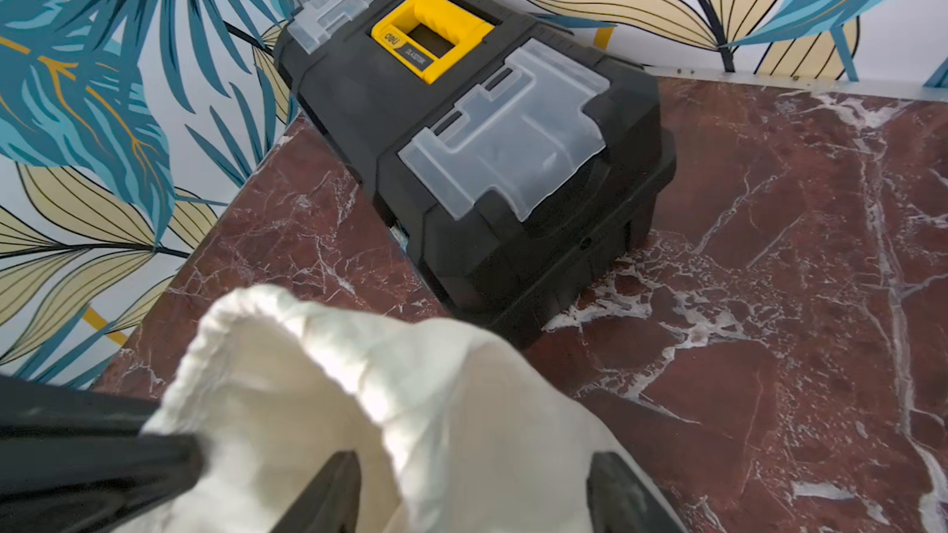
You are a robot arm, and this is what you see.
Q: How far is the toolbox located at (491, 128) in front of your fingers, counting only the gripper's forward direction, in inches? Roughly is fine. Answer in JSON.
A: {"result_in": 8}
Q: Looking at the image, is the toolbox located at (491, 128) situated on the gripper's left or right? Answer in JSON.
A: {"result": "right"}
